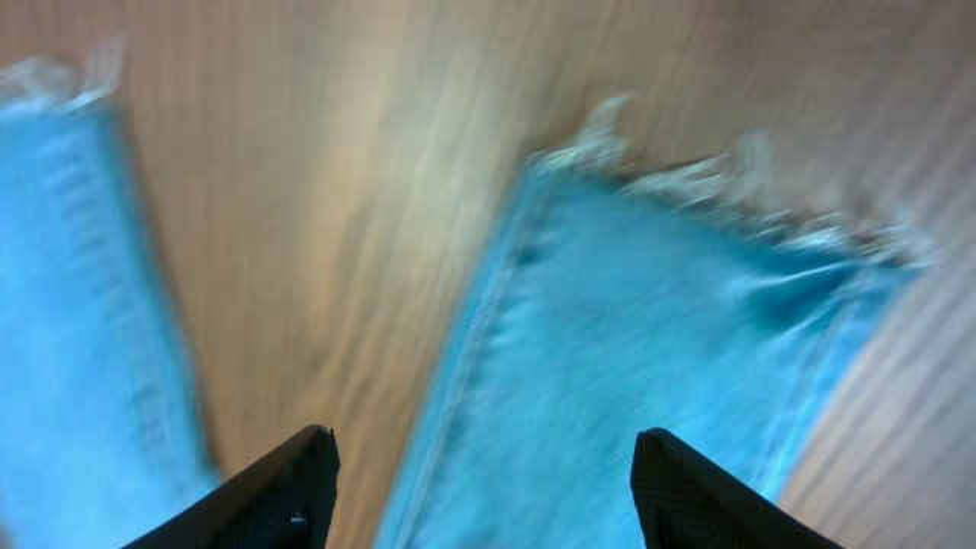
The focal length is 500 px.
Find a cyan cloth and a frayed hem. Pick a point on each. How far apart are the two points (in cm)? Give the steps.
Cyan cloth: at (648, 321), depth ~ 18.3 cm
Frayed hem: at (720, 189), depth ~ 16.0 cm
Offset across the image ~ 4.7 cm
Depth offset = 18.3 - 16.0 = 2.3 cm
Straight-line distance = sqrt(offset across the image**2 + depth offset**2) = sqrt(4.7**2 + 2.3**2) = 5.2 cm
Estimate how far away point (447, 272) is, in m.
0.189
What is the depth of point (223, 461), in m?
0.258
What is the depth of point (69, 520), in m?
0.308
